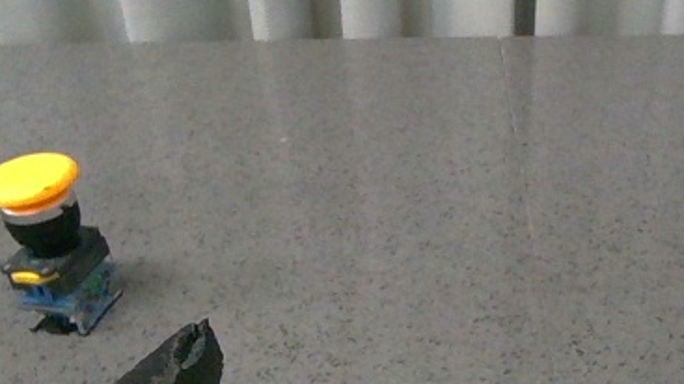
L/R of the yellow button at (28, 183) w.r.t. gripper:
left
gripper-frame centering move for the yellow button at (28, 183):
left 18 cm; down 8 cm
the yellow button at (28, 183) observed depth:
30 cm
